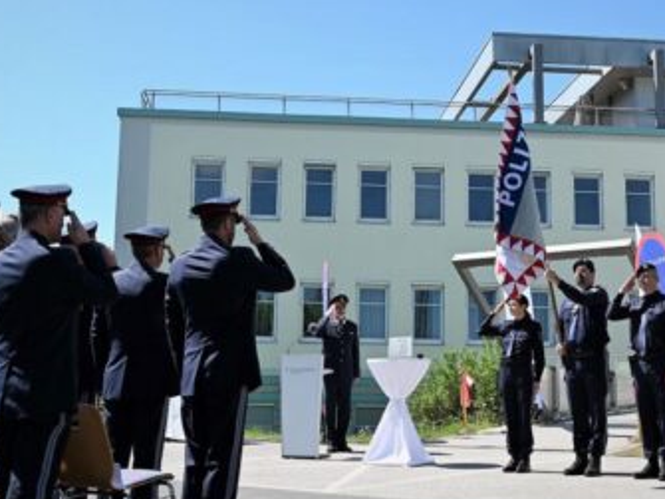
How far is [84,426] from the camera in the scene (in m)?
6.09

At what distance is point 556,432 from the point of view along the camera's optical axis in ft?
61.9

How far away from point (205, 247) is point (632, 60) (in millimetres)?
31986

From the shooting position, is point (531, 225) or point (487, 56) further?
point (487, 56)

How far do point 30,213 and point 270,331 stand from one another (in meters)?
26.3

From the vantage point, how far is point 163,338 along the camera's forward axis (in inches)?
296

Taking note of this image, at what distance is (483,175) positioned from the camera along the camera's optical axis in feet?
110

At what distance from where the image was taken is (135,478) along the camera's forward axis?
6229mm

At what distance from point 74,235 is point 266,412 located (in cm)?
1892

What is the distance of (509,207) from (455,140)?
703 inches

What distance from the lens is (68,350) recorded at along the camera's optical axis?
5671 millimetres

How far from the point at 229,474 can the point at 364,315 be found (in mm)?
26212

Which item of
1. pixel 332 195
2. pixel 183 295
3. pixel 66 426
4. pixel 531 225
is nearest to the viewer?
pixel 66 426

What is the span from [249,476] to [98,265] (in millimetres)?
6648

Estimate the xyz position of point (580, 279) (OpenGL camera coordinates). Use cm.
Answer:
(270, -32, -1131)

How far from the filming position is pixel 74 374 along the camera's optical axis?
223 inches

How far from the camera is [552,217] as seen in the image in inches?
1310

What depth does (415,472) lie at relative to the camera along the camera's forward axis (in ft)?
40.2

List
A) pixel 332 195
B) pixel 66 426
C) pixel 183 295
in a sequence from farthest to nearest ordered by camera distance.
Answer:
pixel 332 195
pixel 183 295
pixel 66 426

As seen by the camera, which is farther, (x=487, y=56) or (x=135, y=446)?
(x=487, y=56)

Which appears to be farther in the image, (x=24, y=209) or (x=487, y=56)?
(x=487, y=56)

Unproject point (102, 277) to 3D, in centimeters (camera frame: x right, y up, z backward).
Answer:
(-125, -15, -571)

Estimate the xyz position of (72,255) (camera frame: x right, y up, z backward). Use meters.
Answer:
(-1.38, -0.03, -5.63)
